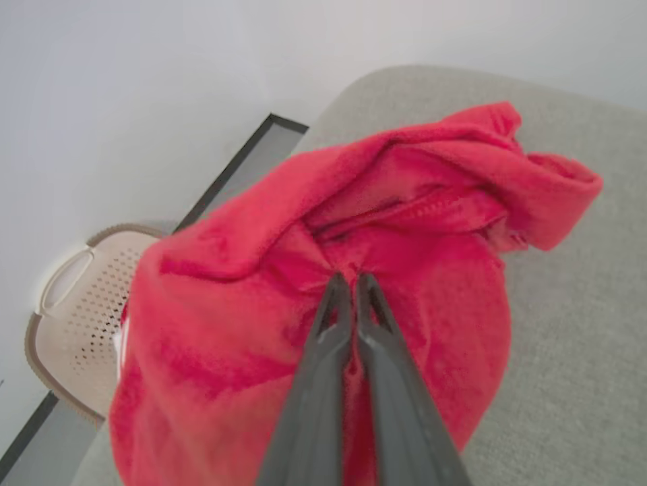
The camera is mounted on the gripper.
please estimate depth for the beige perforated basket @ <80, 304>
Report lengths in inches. Around 22.3 in.
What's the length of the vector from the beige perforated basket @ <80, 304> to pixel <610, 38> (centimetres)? Roughly 80.4 cm.
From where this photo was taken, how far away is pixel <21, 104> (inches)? Around 16.7 in.
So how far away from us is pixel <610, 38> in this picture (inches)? Somewhere near 12.1 in.
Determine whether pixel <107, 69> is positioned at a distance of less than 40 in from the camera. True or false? True.
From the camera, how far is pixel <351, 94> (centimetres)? It's about 34.6 cm away.
